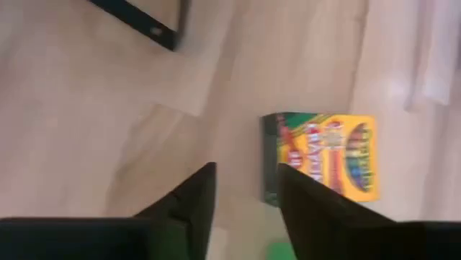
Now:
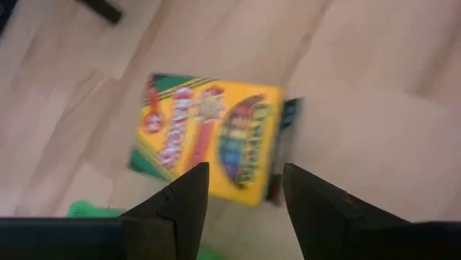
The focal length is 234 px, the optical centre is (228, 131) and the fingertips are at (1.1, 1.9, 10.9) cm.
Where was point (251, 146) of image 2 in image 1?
[363, 160]
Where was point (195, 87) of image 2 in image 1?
[321, 122]
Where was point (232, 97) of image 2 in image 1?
[347, 127]
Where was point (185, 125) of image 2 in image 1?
[321, 155]
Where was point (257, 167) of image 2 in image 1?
[370, 174]
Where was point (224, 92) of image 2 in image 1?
[341, 123]
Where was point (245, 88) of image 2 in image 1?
[353, 119]
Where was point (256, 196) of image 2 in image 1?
[376, 194]
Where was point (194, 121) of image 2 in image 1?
[326, 151]
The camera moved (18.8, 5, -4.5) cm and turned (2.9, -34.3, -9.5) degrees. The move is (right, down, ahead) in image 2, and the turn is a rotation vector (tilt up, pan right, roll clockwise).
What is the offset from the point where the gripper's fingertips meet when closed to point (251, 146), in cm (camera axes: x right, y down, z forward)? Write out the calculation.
Match in image 1: (363, 160)
Lens distortion: small
Corrected for the turn = (363, 160) rotated by (-2.9, 34.3, 9.5) degrees = (699, 271)
Shift in x = 699 - 251 = 448 px
Pixels from centre = 699 - 228 = 471 px
Depth = (focal length * move right - pixels from centre * move ahead) / shift = (234 * 18.8 - 471 * (-4.5)) / 448 = (4399.2 - (-2119.5)) / 448 = 6518.7 / 448 = 14.6 cm
Right of the camera = (x - centre x) * depth / focal length = (251 - 228) * 14.6 / 234 = 1.4 cm
Down from the camera = (y - centre y) * depth / focal length = (146 - 131) * 14.6 / 234 = 0.9 cm
Offset = (right, down, depth) - fingertips = (1.4, 0.9, 14.6) - (1.1, 1.9, 10.9) = (0.3, -1.0, 3.7) cm
Would closing now pinch that exact spot? no
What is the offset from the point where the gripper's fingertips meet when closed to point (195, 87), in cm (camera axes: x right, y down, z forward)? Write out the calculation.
Match in image 1: (321, 122)
Lens distortion: small
Corrected for the turn = (321, 122) rotated by (-2.9, 34.3, 9.5) degrees = (573, 175)
Shift in x = 573 - 195 = 378 px
Pixels from centre = 573 - 228 = 345 px
Depth = (focal length * move right - pixels from centre * move ahead) / shift = (234 * 18.8 - 345 * (-4.5)) / 378 = (4399.2 - (-1552.5)) / 378 = 5951.7 / 378 = 15.7 cm
Right of the camera = (x - centre x) * depth / focal length = (195 - 228) * 15.7 / 234 = -2.2 cm
Down from the camera = (y - centre y) * depth / focal length = (87 - 131) * 15.7 / 234 = -3.0 cm
Offset = (right, down, depth) - fingertips = (-2.2, -3.0, 15.7) - (1.1, 1.9, 10.9) = (-3.3, -4.9, 4.8) cm
Would closing now pinch that exact spot? no
